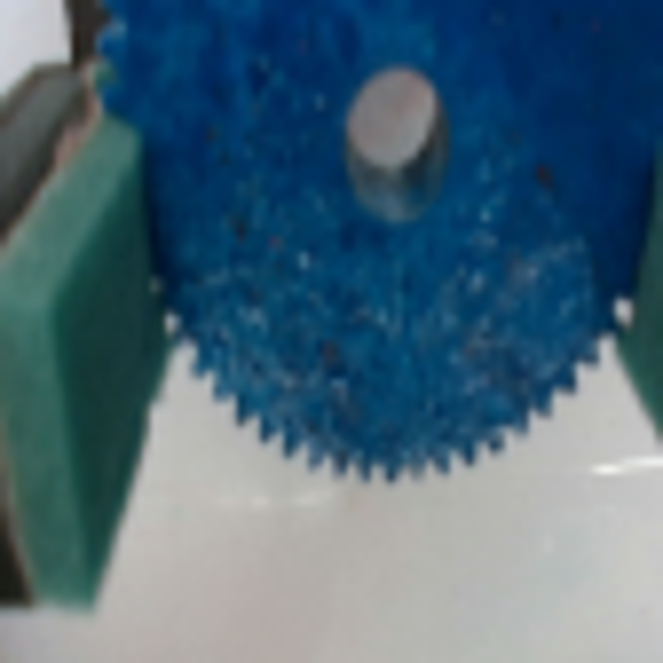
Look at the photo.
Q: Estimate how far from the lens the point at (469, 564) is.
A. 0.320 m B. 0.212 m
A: A
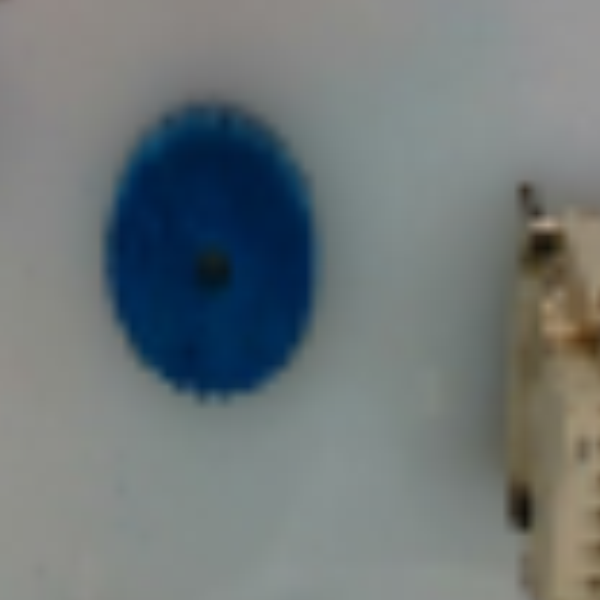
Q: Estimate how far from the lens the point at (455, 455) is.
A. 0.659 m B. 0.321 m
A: B
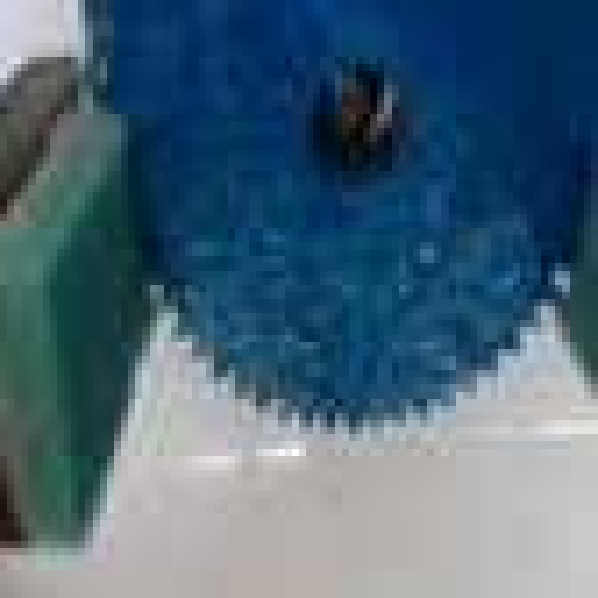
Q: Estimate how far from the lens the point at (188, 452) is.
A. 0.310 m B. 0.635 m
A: A
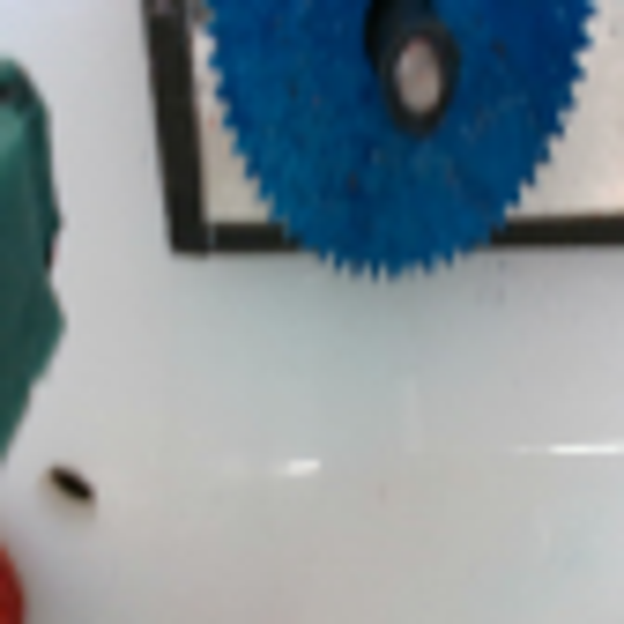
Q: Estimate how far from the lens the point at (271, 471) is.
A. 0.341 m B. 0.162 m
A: A
